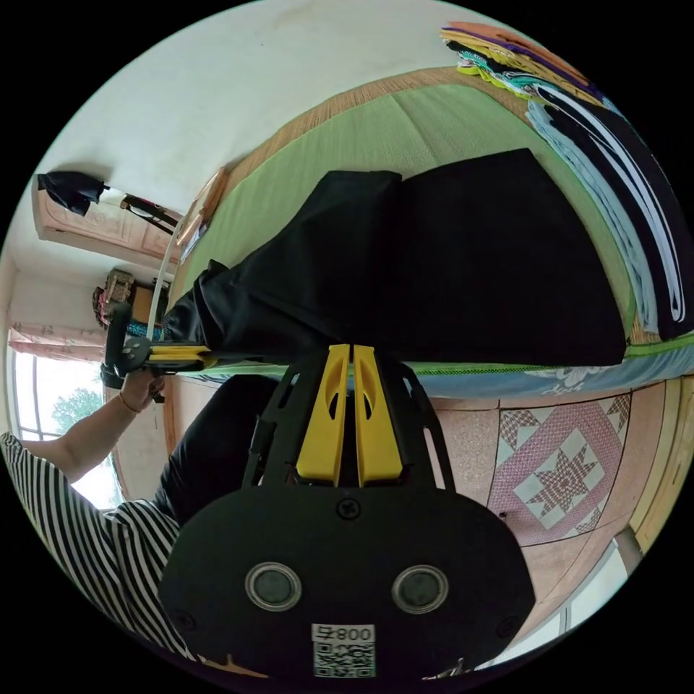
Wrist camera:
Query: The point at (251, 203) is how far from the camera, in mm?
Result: 515 mm
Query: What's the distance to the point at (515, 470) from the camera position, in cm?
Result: 54.4 cm
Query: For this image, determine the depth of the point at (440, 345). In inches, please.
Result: 8.5 in
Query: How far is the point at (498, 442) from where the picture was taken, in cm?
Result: 60.7 cm
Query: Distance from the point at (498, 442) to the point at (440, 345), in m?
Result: 0.694 m
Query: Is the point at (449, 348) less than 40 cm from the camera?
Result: yes
